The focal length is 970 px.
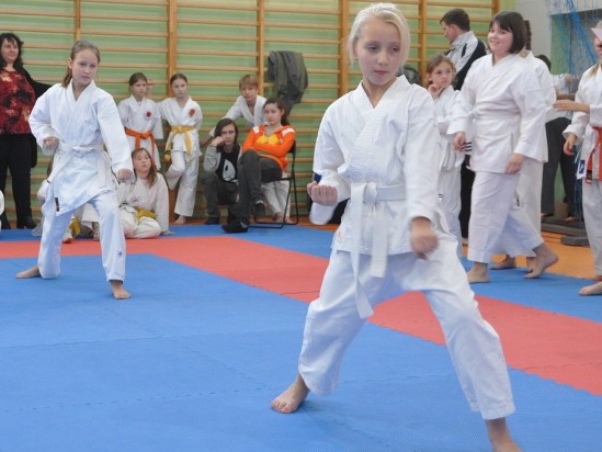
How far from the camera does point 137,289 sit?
5550mm

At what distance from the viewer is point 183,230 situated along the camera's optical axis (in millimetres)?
9095

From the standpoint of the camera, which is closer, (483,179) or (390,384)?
(390,384)

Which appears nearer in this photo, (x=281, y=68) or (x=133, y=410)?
(x=133, y=410)

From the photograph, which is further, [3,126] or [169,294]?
[3,126]

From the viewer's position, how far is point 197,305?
4989 mm

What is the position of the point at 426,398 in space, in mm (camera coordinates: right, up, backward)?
(406, -561, -3170)

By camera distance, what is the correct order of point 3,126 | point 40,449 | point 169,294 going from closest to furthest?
point 40,449 < point 169,294 < point 3,126

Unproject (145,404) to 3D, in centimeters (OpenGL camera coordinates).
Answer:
(-49, -56, -308)

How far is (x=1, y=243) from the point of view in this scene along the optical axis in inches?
311

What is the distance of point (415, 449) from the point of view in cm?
266

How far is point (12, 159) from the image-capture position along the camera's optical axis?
884 cm

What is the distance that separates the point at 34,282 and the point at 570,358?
3.23 meters

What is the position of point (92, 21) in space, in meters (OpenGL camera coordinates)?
(-2.05, 2.02, -9.58)

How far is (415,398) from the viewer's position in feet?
10.4

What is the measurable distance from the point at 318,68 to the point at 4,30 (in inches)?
130

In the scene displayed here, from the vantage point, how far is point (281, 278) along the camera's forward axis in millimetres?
6061

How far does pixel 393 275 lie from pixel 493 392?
0.44m

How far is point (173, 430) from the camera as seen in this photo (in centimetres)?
279

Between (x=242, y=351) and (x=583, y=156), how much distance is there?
3078mm

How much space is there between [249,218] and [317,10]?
8.72 ft

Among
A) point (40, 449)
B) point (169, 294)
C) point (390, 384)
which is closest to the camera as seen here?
point (40, 449)

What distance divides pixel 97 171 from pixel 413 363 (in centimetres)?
246
